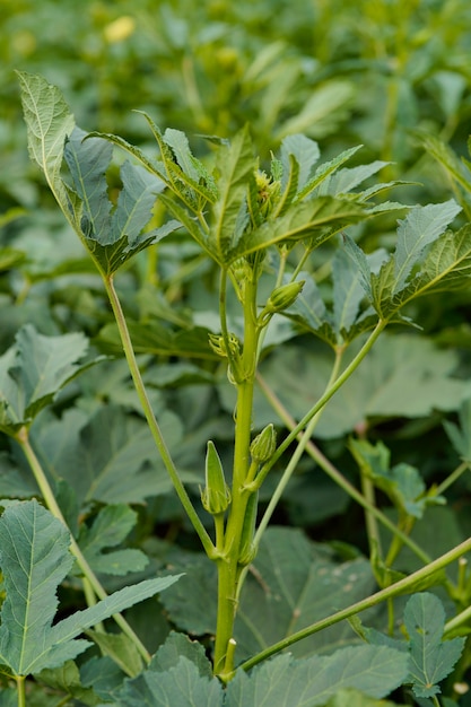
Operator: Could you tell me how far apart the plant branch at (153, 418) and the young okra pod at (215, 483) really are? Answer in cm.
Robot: 6.0
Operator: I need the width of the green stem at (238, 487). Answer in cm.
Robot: 1.1
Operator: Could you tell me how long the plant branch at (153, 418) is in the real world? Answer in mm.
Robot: 196
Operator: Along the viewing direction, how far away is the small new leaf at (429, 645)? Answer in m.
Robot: 0.824
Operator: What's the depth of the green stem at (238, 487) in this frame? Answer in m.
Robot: 0.823
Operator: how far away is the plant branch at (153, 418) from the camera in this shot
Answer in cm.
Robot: 82.5
